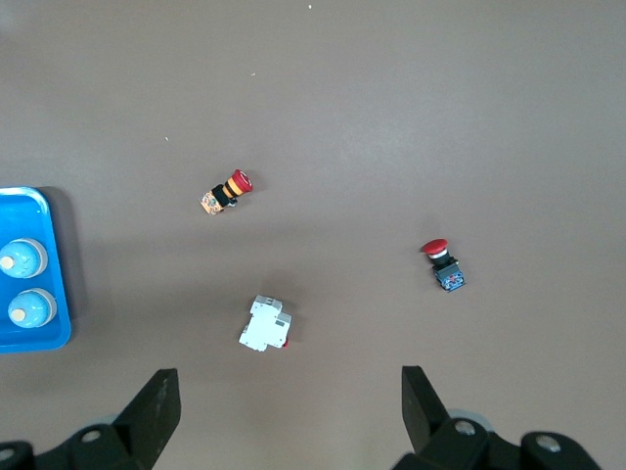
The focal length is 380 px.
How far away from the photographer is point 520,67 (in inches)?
22.03

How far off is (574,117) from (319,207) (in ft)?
1.347

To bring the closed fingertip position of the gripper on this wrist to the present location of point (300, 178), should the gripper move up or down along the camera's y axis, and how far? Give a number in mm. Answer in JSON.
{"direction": "up", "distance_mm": 150}

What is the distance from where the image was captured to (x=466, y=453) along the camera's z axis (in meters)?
0.094

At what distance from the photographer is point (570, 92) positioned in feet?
1.848

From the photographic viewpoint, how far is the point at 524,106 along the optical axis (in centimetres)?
56.8

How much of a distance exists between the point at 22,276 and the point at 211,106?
40.2 centimetres

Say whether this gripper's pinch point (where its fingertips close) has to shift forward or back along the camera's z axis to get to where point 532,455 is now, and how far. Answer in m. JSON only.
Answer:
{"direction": "back", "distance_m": 0.072}

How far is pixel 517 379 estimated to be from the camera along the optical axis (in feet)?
2.084

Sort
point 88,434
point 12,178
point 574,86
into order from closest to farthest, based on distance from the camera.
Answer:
point 88,434, point 574,86, point 12,178

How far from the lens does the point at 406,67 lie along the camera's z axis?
563 millimetres

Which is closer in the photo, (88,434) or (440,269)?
(88,434)

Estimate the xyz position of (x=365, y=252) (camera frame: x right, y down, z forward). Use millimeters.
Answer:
(80, 25, 608)

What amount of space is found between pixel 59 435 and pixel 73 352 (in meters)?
0.163

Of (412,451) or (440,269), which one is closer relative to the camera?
(440,269)

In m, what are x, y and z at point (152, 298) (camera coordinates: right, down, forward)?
(-0.272, 0.102, 0.628)

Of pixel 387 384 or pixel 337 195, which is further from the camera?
pixel 387 384

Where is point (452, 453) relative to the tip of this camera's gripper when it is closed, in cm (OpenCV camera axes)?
(4.5, -0.6, -7.0)

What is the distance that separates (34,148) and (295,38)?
0.445 metres

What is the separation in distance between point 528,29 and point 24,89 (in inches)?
30.21

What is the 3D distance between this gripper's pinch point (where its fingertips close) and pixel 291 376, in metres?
0.513

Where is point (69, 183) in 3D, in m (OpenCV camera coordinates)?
(-0.393, -0.085, 0.601)

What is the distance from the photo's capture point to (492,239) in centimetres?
60.0

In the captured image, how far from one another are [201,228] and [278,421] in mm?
359

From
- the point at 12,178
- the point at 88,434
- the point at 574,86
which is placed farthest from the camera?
the point at 12,178

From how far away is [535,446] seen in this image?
95 mm

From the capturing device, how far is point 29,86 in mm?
579
